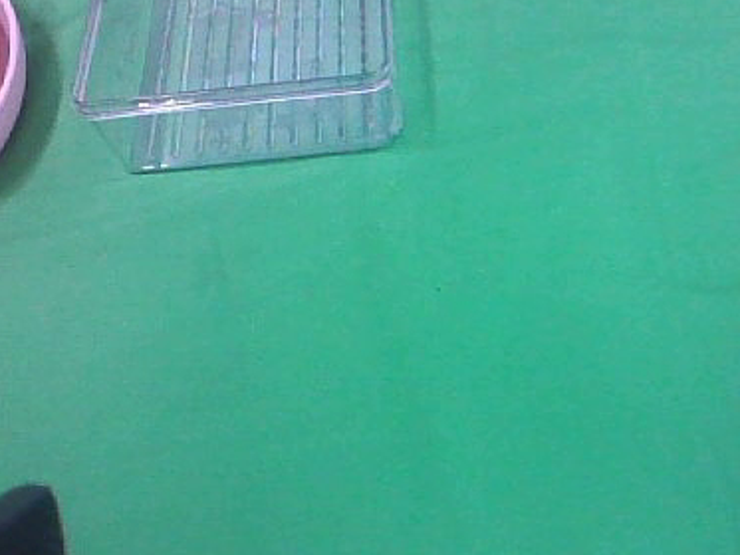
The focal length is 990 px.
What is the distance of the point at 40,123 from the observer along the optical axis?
0.472 m

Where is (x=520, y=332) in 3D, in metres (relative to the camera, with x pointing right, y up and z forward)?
(0.057, -0.021, 0.375)

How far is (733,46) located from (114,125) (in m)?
0.274

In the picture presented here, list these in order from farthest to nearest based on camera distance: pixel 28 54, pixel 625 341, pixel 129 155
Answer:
pixel 28 54 → pixel 129 155 → pixel 625 341

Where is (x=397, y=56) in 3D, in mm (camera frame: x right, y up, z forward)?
(13, 103, 464)

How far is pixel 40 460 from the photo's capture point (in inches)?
14.75

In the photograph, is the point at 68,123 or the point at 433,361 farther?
the point at 68,123

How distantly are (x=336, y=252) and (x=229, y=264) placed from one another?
4.4cm

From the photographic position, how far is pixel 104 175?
44.9 centimetres

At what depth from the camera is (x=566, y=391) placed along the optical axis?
35.9cm

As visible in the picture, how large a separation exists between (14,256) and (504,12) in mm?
247

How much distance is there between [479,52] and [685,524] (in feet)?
0.773

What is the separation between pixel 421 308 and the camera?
1.270 ft

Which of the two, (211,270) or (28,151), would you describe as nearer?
(211,270)

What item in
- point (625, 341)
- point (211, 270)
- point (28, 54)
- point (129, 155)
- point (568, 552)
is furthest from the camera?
point (28, 54)

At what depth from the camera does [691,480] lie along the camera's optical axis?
0.334 m

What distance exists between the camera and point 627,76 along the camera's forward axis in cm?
43.8

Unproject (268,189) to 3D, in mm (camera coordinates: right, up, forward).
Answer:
(-43, 38, 431)

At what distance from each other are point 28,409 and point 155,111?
0.129 meters

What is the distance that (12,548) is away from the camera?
10.7 centimetres

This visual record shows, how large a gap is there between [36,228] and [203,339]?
9.9cm

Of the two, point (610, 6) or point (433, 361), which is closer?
point (433, 361)

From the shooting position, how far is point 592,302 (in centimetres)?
37.7
